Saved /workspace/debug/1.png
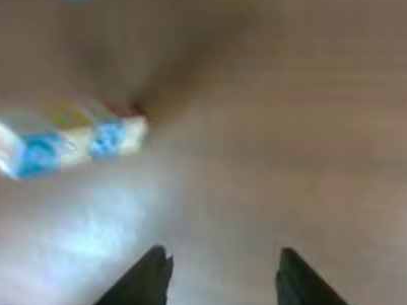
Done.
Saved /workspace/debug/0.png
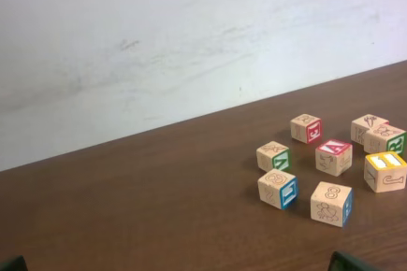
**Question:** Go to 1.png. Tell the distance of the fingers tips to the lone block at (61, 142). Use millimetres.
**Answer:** 147mm

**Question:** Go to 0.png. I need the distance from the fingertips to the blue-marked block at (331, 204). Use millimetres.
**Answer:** 244mm

